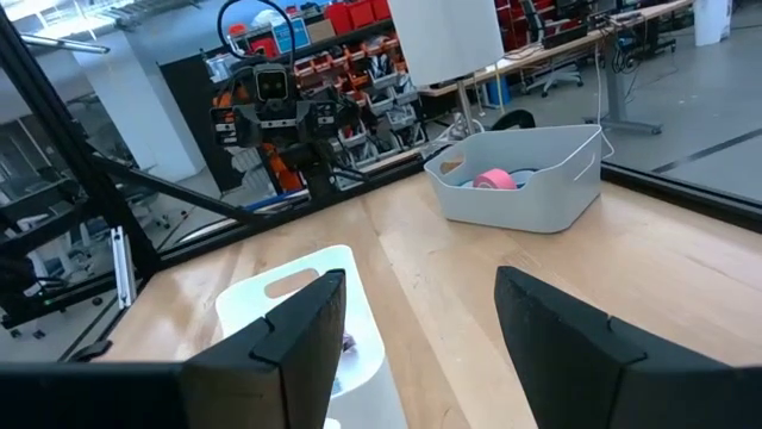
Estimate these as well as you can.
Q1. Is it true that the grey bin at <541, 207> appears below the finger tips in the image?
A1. no

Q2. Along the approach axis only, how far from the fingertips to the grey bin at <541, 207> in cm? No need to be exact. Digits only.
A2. 31

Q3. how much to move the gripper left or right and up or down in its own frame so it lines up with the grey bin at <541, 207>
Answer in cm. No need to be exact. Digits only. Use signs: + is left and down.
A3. [-16, 8]

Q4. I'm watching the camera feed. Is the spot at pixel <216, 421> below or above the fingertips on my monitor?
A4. below

